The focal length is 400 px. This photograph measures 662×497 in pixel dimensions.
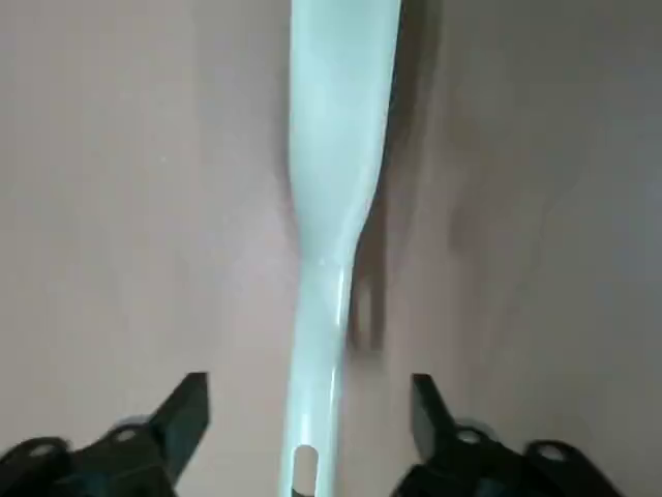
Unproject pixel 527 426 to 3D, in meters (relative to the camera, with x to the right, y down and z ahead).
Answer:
(0.122, 0.108, 0.250)

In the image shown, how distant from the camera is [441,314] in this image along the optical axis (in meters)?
0.232

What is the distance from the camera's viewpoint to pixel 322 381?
0.176 m

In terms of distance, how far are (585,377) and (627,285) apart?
0.198 feet

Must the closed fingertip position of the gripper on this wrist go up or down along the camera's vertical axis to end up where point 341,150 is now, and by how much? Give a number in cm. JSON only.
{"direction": "up", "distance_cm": 9.2}

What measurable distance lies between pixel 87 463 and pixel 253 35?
18.7 centimetres

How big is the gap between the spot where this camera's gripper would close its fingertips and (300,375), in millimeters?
21

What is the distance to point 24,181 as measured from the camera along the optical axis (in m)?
0.238

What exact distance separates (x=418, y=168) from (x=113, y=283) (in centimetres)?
20.0

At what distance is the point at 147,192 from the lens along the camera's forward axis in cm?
23.0

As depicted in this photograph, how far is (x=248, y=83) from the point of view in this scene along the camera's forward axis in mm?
203

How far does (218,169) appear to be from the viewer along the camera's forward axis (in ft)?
0.722

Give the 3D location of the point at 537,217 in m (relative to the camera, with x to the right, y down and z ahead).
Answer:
(0.106, -0.019, 0.207)

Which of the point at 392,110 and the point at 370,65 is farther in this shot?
the point at 392,110

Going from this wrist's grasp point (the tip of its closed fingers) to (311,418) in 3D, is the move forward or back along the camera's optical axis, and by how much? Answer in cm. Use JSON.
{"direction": "forward", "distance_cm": 2.0}

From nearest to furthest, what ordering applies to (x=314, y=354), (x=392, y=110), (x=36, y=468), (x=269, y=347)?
(x=36, y=468)
(x=314, y=354)
(x=392, y=110)
(x=269, y=347)

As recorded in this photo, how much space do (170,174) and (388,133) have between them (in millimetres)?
123

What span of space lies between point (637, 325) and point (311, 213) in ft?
0.632

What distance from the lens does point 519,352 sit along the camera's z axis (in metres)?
0.234

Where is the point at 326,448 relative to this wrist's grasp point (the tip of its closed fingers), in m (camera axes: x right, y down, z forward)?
(0.005, 0.035, 0.020)

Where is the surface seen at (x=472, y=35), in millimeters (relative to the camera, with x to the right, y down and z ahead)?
(64, -101, 184)

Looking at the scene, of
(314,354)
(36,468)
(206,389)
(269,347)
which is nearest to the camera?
(36,468)

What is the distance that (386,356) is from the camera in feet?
0.808

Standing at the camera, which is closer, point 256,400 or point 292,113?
point 292,113

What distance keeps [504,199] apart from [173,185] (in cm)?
18.0

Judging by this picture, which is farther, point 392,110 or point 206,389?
point 392,110

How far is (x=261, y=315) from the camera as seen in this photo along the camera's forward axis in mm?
248
